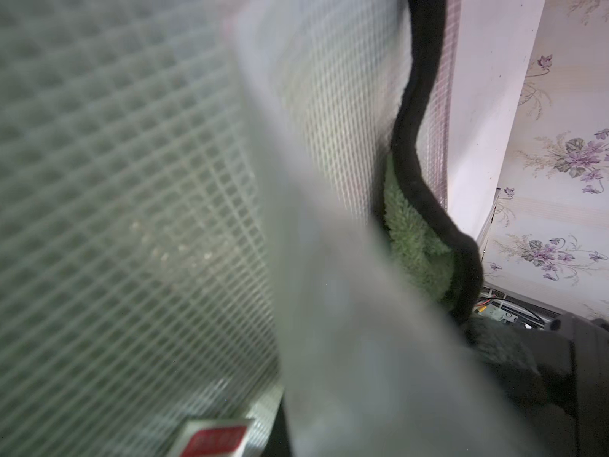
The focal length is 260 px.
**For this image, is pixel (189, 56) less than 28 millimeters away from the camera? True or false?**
False

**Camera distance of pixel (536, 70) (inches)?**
About 16.9 inches

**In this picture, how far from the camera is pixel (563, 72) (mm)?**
About 411 millimeters

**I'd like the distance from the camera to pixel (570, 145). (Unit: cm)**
About 45.4 centimeters

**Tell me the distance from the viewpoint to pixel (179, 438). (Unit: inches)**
About 2.6 inches

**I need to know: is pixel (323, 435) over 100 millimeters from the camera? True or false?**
False

